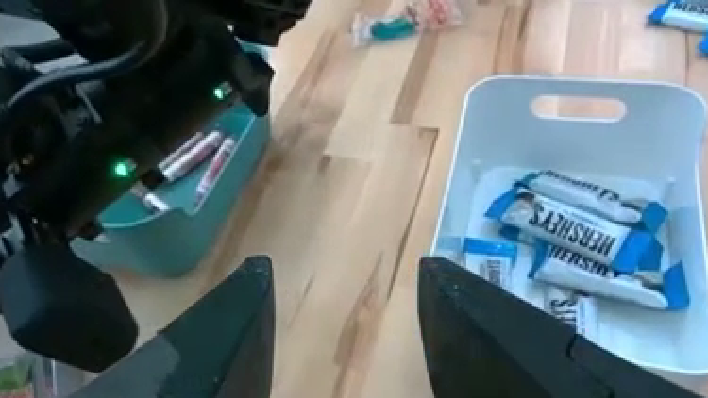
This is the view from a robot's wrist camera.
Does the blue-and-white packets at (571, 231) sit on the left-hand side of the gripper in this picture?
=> no
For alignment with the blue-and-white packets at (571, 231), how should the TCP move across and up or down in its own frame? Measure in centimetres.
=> right 16.2 / down 10.6
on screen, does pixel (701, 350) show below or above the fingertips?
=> below
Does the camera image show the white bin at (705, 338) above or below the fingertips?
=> below
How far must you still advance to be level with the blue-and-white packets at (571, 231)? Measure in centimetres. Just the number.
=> 24.7
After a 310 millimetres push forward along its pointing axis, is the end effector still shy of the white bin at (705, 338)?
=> no
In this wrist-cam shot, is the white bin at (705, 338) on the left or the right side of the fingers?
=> right
